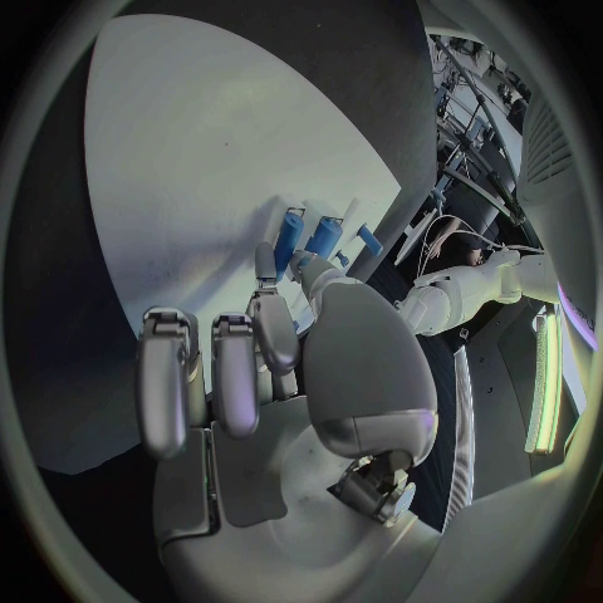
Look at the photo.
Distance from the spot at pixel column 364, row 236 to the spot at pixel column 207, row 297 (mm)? 221 mm
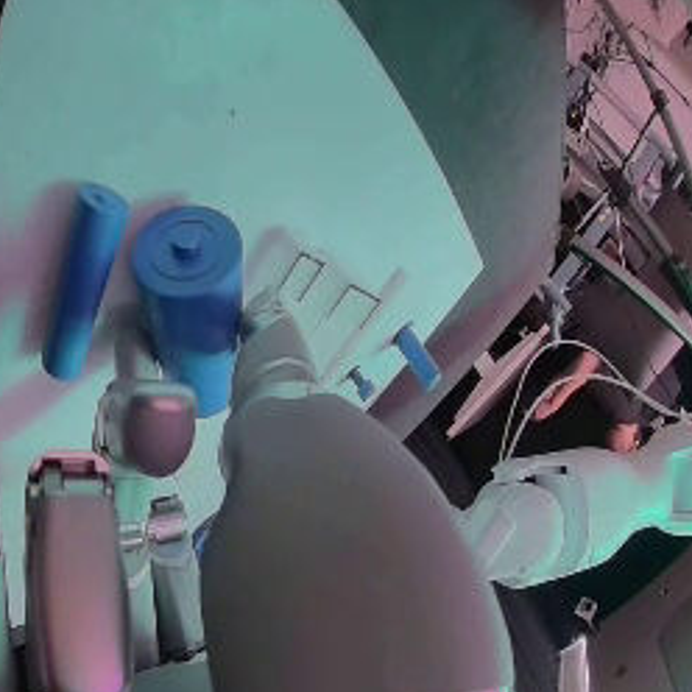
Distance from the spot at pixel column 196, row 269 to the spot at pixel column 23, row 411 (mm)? 83 mm
